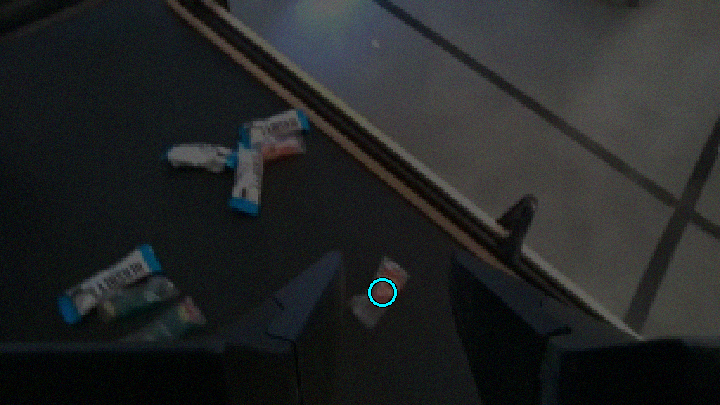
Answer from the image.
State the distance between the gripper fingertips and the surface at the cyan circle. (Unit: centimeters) roughly 31.6 centimetres
